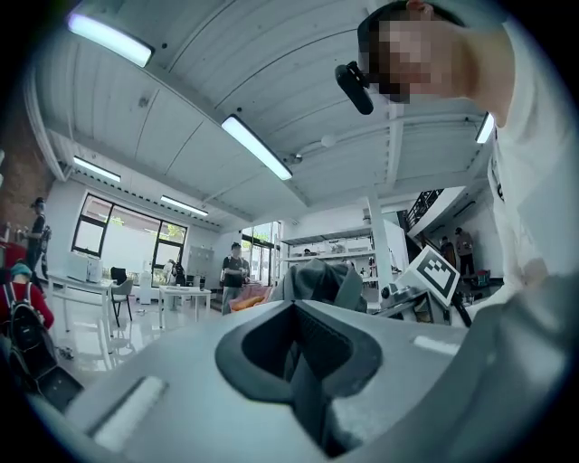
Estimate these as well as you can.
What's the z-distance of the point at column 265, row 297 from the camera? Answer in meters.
The z-distance from the camera to the point at column 265, row 297 is 2.52 m.

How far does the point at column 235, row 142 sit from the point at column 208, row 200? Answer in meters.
The straight-line distance between the point at column 208, row 200 and the point at column 235, row 142 is 1.90 m.

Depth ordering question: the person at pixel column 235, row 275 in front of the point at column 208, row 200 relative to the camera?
Yes.

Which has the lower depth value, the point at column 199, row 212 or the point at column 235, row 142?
Checking the point at column 199, row 212 against the point at column 235, row 142, the one with less depth is the point at column 235, row 142.

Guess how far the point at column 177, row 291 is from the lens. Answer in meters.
The depth of the point at column 177, row 291 is 1.68 m.

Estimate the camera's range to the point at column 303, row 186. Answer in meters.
In camera coordinates, the point at column 303, row 186 has a depth of 2.79 m.

